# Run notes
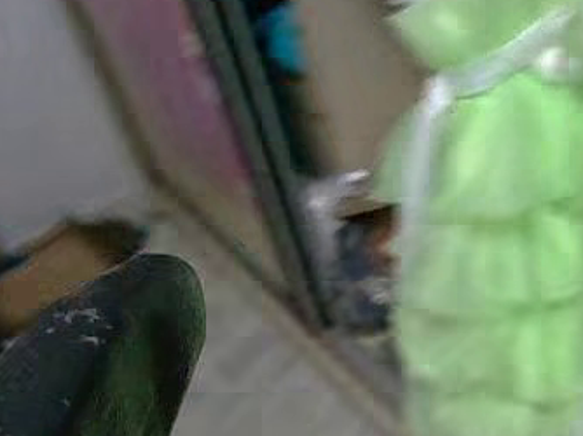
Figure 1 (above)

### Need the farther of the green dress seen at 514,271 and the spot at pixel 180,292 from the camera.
My answer is the green dress seen at 514,271.

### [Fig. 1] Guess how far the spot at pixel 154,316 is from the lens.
Close to 84 mm.

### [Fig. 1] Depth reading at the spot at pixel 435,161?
The camera is 713 mm from the spot at pixel 435,161.

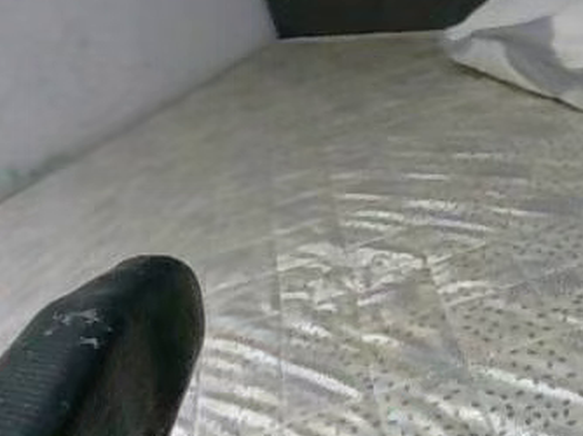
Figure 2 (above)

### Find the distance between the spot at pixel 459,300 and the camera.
736 mm.

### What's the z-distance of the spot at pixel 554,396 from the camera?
I'd estimate 584 mm.

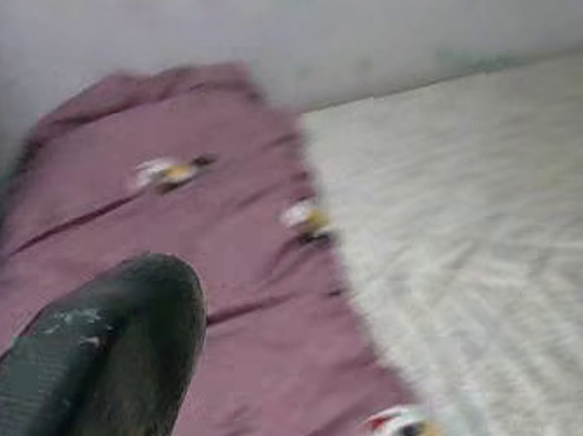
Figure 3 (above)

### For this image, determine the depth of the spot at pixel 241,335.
About 753 mm.

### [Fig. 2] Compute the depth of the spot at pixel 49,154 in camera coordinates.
I'd say 1519 mm.

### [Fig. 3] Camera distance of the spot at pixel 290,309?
Estimated at 777 mm.

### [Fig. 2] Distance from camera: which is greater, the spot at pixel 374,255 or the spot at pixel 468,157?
The spot at pixel 468,157 sits farther back.

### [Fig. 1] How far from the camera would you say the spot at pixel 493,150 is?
Roughly 668 mm.

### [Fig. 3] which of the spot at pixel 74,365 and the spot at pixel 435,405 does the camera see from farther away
The spot at pixel 435,405 lies farther out.

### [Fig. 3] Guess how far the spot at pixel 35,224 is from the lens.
Maybe 1075 mm.

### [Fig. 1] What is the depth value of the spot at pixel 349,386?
Somewhere near 1091 mm.

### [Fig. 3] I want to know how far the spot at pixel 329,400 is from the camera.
It's 635 mm away.

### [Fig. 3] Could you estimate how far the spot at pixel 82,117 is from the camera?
Approximately 1306 mm.

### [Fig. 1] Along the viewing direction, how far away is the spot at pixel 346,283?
1054 mm.

